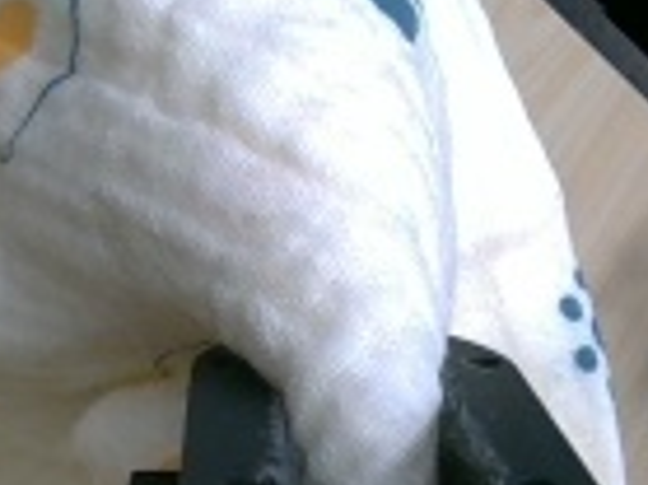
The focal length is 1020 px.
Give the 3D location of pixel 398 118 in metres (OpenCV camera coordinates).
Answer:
(0.007, -0.011, 0.093)

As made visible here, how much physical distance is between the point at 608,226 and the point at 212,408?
373 millimetres

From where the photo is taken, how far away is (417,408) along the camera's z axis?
0.290ft

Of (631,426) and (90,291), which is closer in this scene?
(90,291)

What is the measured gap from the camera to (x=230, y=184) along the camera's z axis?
8.9 centimetres

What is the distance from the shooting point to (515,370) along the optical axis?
3.74 inches

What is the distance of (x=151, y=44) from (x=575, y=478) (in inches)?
2.02

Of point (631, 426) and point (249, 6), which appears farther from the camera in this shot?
point (631, 426)

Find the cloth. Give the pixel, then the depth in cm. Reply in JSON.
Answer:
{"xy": [156, 146], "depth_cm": 9.1}

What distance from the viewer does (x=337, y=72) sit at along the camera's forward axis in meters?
0.09

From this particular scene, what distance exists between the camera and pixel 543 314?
12.2 centimetres

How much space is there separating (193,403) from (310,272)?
1.5cm

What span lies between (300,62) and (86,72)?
0.02 metres

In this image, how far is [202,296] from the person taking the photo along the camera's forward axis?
92 mm

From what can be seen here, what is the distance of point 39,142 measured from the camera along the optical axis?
9.5 cm

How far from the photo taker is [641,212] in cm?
45.2

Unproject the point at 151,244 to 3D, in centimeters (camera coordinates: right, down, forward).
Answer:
(-1.6, 0.0, 9.2)
